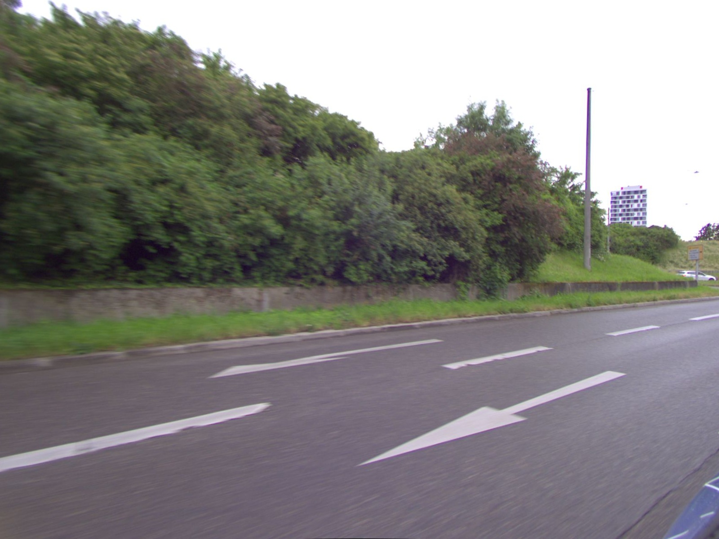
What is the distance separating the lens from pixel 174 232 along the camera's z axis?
9861mm

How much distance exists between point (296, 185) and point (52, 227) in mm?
6723

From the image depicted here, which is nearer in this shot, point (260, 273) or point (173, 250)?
point (173, 250)

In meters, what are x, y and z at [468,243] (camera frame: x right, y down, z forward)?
(3.68, -0.85, 15.02)

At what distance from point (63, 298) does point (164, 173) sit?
3.03m

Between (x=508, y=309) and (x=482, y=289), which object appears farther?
(x=482, y=289)

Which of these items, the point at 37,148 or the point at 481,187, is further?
the point at 481,187

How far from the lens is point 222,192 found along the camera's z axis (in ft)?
35.8

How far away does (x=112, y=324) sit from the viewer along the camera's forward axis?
7.80m

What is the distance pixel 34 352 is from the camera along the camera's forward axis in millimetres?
6380

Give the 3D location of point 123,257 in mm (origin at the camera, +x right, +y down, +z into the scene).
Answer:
(-5671, -281, 10756)

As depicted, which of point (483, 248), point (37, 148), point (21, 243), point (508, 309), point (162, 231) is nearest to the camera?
point (37, 148)

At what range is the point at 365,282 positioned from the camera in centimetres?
1278

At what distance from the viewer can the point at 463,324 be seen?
460 inches

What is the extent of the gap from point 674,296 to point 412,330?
18.2 metres

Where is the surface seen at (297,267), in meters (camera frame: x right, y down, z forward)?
(-1.59, -0.05, 11.57)

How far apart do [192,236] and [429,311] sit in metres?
6.07

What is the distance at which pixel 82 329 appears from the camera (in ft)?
24.0

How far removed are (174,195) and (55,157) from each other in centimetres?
244

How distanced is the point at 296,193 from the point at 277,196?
49 centimetres

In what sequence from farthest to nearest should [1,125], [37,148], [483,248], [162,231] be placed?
[483,248] → [162,231] → [37,148] → [1,125]

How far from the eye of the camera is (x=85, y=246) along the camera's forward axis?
322 inches

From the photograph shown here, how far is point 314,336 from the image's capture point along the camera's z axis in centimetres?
897
